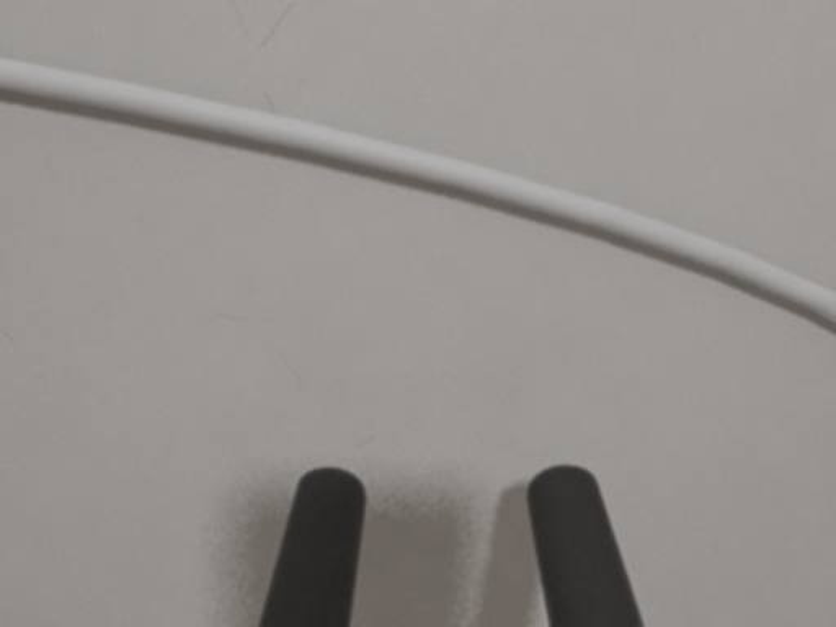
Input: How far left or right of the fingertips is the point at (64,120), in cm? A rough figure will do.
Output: left by 7 centimetres
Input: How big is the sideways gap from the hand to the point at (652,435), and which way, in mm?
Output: right by 49 millimetres
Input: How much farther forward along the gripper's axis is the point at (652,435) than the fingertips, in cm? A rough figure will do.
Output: 2 centimetres
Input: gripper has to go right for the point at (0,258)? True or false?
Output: false
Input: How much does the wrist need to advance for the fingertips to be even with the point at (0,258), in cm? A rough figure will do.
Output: 2 centimetres
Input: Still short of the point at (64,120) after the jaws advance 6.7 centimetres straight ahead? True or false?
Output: false
